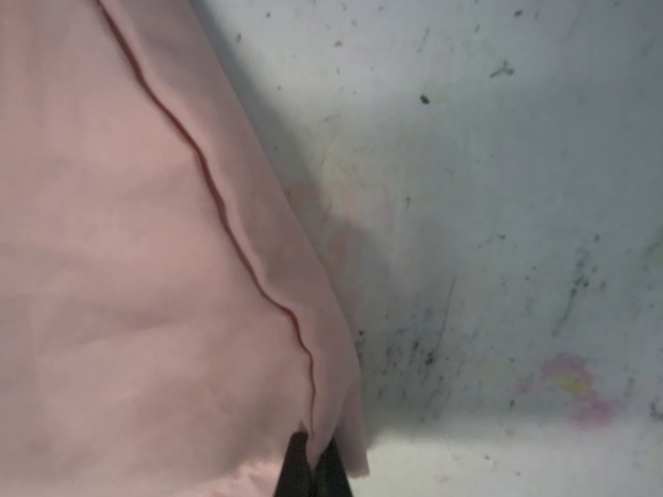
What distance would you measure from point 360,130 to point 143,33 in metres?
0.062

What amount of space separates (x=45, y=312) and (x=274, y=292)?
0.073 meters

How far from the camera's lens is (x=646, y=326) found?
98 millimetres

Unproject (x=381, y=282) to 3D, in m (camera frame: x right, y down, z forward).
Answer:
(0.015, 0.010, 0.099)

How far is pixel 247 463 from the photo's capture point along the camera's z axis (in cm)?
10.3

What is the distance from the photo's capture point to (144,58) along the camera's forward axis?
0.268 feet

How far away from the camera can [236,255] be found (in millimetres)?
93

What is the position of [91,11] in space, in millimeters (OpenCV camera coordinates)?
(-62, -57, 80)

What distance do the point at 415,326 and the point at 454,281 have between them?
1.7cm

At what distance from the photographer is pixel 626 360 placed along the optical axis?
9.9 cm

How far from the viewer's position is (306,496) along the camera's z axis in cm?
6.7

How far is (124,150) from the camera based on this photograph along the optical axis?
85mm

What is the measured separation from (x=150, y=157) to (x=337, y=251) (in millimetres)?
59

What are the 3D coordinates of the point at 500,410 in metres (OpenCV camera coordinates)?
(0.053, 0.048, 0.103)

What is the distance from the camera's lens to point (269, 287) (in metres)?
0.093

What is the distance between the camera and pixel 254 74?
0.091 m

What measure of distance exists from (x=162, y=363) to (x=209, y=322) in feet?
0.065

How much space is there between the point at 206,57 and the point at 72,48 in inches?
1.35
